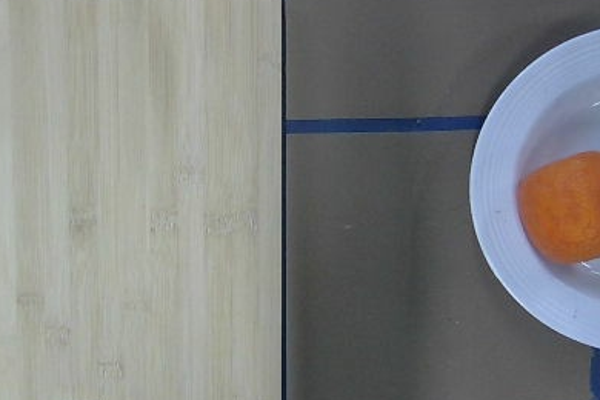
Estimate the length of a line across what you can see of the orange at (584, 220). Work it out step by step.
True size ≈ 7.3 cm
Opposite edges: (564, 159), (596, 257)
Size in the image = √((596 - 564)² + (257 - 159)²) = 103 px
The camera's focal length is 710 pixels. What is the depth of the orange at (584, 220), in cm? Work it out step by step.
Depth = focal length · true size / size in the image = 710 · 7.3 / 103 = 50.3 cm
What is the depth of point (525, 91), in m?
0.499
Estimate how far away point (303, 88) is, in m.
0.517
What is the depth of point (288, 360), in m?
0.539
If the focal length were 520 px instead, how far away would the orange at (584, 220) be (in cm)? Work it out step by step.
Depth = focal length · true size / size in the image = 520 · 7.3 / 103 = 36.9 cm
